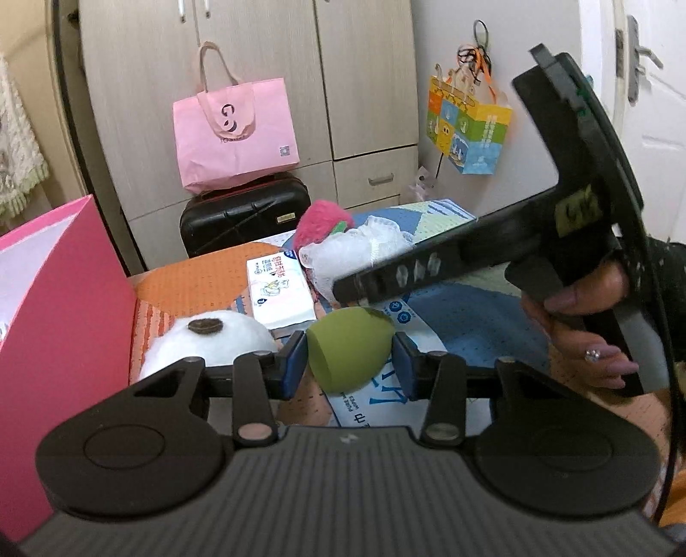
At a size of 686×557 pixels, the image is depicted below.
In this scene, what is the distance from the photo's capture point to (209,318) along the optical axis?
0.14m

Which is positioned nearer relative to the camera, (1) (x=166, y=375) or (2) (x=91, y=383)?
(1) (x=166, y=375)

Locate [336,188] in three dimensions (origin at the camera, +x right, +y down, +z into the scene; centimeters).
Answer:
(-3.5, -25.9, 108.1)

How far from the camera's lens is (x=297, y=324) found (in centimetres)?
20.7

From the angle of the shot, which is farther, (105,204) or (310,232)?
(105,204)

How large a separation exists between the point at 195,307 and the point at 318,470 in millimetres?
234

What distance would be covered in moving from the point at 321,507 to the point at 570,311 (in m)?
0.14

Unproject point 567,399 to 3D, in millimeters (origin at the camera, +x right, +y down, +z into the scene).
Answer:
(56, 35, 62)

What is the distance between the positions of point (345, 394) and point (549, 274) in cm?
11.9

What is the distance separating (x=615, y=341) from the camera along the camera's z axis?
116mm

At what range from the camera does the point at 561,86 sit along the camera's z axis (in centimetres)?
8.7

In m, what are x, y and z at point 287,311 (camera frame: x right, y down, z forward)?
(-0.039, 0.032, 0.209)

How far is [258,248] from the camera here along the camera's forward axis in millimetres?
316

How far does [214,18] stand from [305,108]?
1.334ft

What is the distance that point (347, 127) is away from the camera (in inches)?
38.58

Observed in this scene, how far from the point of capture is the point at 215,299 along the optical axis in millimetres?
255

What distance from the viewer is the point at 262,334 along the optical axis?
6.10 inches

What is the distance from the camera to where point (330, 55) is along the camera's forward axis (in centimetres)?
83.0

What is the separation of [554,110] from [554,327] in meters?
0.11

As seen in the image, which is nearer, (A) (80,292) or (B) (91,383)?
(B) (91,383)

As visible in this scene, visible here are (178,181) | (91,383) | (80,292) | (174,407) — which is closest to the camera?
(174,407)

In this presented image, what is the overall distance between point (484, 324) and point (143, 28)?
39.87 inches

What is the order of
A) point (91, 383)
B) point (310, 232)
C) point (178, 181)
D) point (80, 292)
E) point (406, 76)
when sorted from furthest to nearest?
point (406, 76) → point (178, 181) → point (310, 232) → point (80, 292) → point (91, 383)
